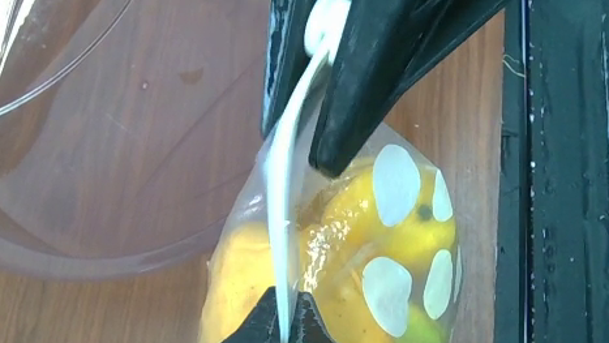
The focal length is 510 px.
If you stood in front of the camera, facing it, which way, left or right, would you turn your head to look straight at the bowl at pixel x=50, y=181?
right
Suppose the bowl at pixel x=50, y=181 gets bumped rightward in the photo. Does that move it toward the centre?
yes
